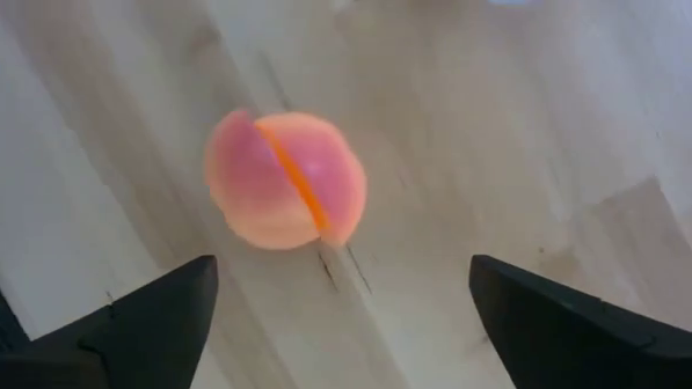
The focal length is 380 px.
Q: Project the fingertip-to-pale orange-pink round fruit at pixel (286, 180) vector onto the approach axis: how long is it (mm)? Answer in a sentence.
A: Only counting the approach direction, the pale orange-pink round fruit at pixel (286, 180) is forward of the fingertip plane by 16 mm.
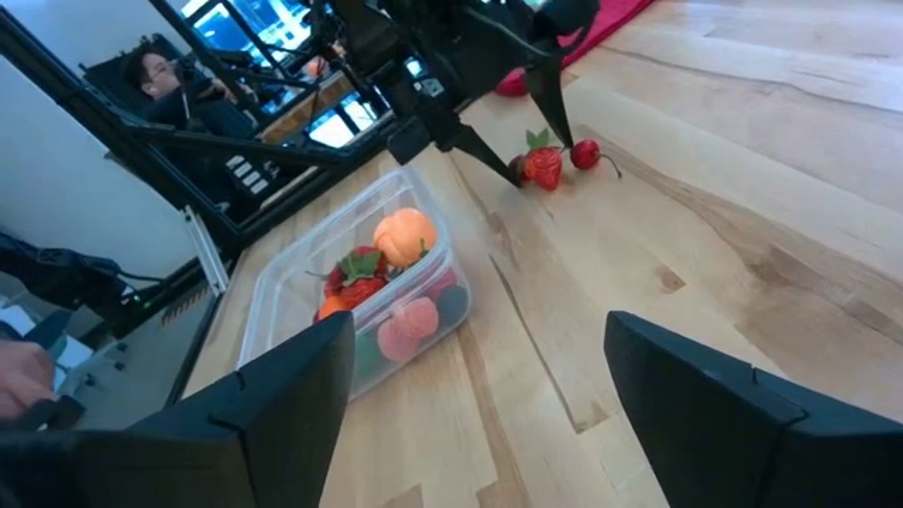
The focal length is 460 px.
Q: Project the fingertip-to-pale orange round fruit at pixel (405, 234) vector onto the approach axis: how long is it (mm)? Answer in a sentence.
A: Only counting the approach direction, the pale orange round fruit at pixel (405, 234) is forward of the fingertip plane by 256 mm.
